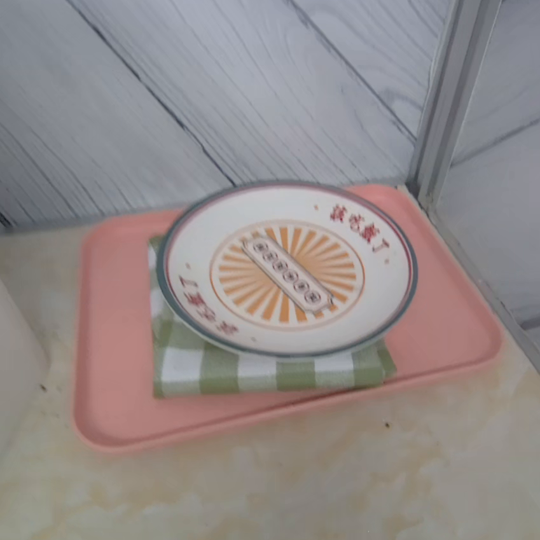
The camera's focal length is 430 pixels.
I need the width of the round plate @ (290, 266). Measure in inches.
7.3 inches
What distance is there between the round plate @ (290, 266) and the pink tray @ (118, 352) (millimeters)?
137 millimeters
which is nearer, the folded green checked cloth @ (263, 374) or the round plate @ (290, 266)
The folded green checked cloth
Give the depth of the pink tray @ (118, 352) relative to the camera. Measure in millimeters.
299 millimeters
